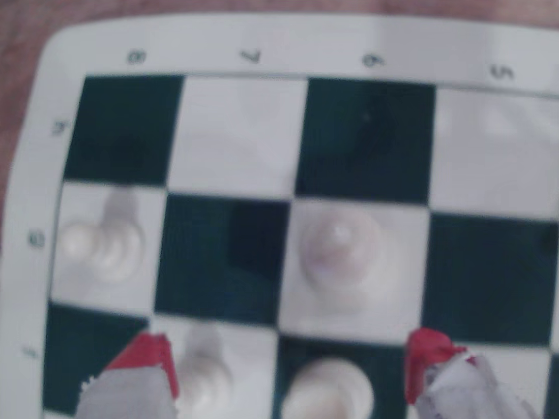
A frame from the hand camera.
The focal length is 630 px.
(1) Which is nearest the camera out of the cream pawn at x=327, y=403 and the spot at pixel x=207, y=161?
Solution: That would be the cream pawn at x=327, y=403.
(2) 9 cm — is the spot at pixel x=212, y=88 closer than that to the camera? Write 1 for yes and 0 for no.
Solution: 0
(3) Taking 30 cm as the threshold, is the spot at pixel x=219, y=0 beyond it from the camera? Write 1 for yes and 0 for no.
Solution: 0
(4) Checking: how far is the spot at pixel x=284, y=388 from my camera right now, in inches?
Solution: Maybe 6.5 in.
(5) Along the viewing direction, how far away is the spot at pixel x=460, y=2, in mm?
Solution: Around 175 mm.
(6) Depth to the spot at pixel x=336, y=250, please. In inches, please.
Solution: It's roughly 6.6 in from the lens.
